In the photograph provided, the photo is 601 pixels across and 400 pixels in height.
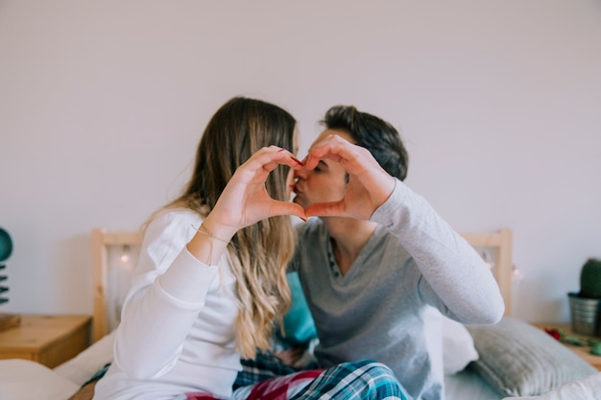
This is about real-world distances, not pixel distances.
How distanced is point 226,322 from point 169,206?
29 centimetres

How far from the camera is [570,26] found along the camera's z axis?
5.86 ft

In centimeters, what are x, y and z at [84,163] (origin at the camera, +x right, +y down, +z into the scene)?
(-90, -15, 188)

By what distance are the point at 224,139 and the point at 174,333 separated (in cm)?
49

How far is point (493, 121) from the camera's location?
181 centimetres

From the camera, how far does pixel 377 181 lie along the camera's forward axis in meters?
0.78

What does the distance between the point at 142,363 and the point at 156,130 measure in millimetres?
1271

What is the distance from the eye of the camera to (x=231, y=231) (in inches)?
30.8

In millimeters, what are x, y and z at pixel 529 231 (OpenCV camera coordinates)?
(936, 130, 1846)

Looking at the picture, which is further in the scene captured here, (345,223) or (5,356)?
(5,356)

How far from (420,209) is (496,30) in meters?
1.33

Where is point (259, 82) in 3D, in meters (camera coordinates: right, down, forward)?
(-0.17, -0.48, 1.83)

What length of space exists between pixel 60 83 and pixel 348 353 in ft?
5.20

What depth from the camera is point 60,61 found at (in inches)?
73.2

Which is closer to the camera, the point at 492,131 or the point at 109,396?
the point at 109,396

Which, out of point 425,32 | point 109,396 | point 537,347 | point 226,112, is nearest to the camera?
point 109,396

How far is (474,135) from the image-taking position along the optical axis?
1.82 m

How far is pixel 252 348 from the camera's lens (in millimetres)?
1019

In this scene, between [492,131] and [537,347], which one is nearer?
[537,347]

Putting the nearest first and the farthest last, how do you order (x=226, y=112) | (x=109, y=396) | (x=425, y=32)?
(x=109, y=396), (x=226, y=112), (x=425, y=32)

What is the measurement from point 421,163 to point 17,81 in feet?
5.59

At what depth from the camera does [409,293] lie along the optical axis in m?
1.03

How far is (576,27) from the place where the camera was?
1785 mm
